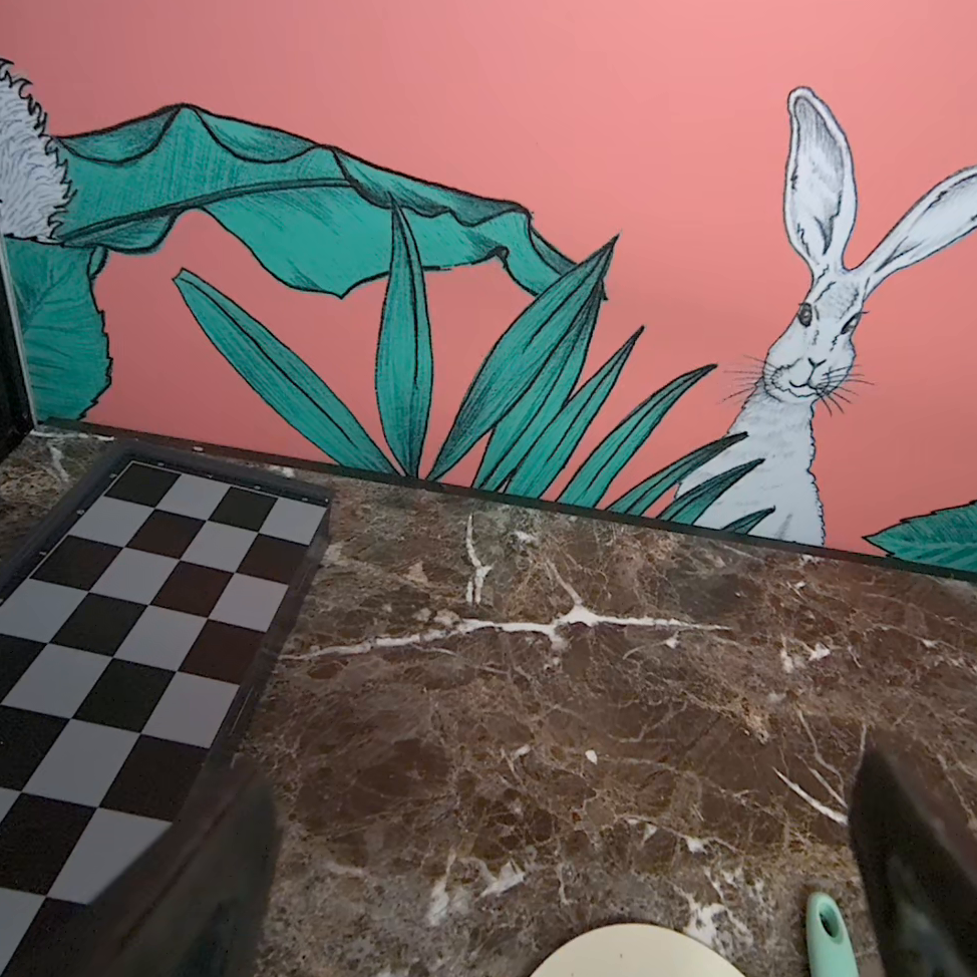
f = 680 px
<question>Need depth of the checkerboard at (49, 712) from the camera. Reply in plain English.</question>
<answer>Roughly 266 mm from the viewpoint.</answer>
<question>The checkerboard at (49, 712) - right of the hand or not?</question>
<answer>No</answer>
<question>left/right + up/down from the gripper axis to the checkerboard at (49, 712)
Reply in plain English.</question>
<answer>You'd move 200 mm left and 131 mm down.</answer>
